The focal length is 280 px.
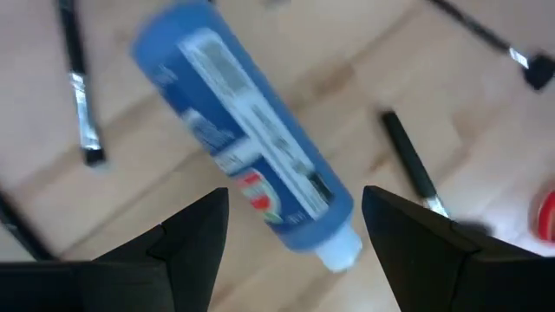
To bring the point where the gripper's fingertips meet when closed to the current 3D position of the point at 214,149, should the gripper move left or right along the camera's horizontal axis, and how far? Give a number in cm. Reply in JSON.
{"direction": "left", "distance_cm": 4.0}

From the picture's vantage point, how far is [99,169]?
16.2 centimetres

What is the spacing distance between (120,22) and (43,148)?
82 millimetres

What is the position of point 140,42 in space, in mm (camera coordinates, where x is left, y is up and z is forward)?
(61, 52, 129)

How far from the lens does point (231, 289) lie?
7.28 inches

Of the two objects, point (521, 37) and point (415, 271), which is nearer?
point (415, 271)

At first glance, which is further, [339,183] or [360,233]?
[360,233]

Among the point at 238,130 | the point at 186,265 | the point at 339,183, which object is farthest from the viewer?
the point at 339,183

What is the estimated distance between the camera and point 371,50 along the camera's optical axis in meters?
0.198

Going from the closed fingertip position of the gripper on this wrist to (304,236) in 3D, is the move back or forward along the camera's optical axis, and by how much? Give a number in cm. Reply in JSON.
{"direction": "forward", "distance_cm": 3.6}

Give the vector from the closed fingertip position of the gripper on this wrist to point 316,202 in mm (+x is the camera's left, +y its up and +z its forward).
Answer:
(-10, -5, 32)

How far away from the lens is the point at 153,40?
126mm

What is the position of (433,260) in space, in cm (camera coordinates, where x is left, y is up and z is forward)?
(-4.1, -2.7, 7.2)

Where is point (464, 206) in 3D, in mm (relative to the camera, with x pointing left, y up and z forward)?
(-153, -42, 226)

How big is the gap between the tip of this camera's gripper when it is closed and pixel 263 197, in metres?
0.036

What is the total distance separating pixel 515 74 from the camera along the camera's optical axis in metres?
0.231

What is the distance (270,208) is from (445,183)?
6.17 inches

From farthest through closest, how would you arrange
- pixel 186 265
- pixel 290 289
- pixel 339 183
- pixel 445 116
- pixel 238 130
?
pixel 445 116
pixel 290 289
pixel 339 183
pixel 238 130
pixel 186 265

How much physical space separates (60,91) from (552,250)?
1.317 ft

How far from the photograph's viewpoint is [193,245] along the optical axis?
71 mm

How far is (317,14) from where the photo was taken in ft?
0.614

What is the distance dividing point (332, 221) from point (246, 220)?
0.062 metres

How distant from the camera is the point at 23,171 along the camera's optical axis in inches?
6.02

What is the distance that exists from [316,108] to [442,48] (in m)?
0.113

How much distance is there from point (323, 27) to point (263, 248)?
0.153 meters

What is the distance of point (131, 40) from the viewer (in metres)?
0.161

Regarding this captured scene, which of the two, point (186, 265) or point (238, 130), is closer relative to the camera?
point (186, 265)
